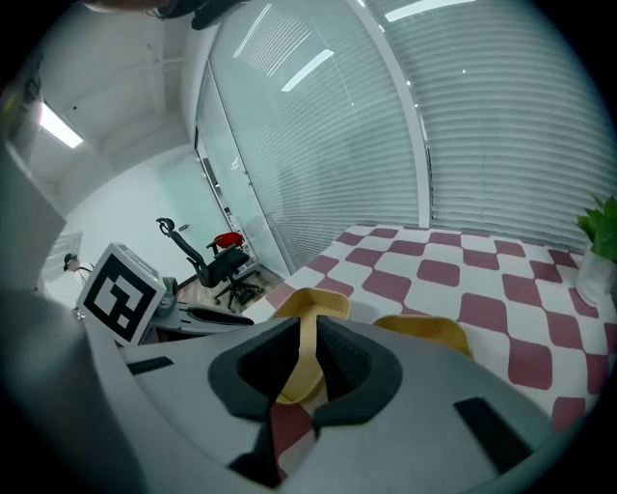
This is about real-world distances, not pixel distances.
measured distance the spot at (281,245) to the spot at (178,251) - 2.23 m
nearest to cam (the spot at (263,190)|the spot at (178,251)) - the spot at (263,190)
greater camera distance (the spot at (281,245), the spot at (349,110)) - the spot at (281,245)
